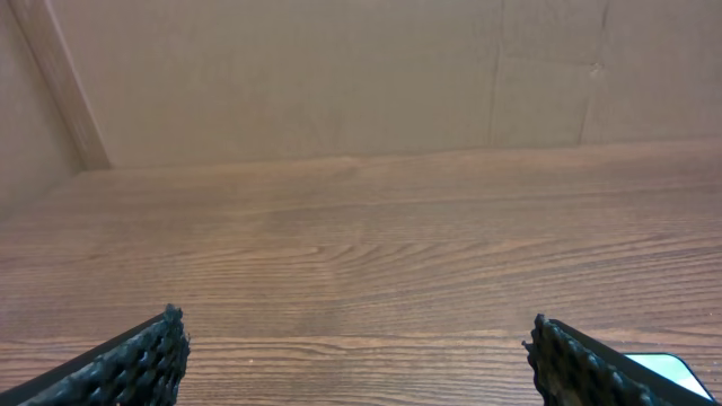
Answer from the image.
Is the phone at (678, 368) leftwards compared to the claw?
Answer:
No.
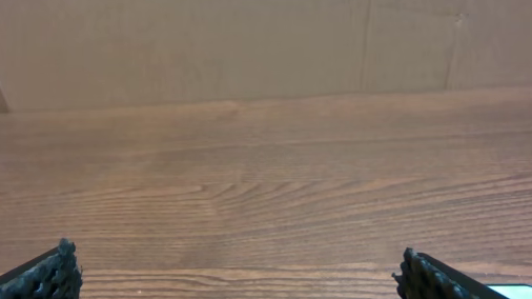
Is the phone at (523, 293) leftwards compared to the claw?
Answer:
No.
